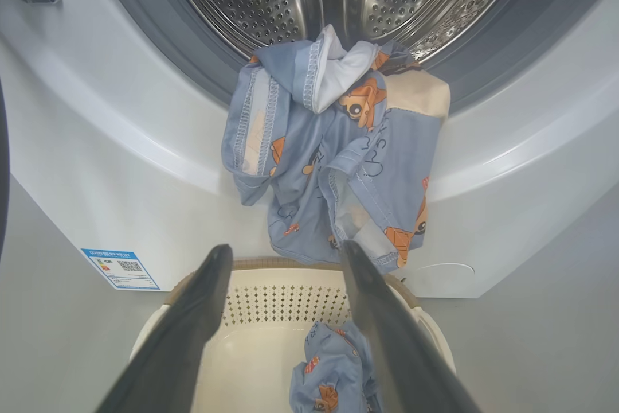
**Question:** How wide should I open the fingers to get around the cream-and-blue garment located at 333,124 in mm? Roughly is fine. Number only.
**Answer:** 159

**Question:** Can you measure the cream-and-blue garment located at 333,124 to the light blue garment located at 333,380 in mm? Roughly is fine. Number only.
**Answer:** 268

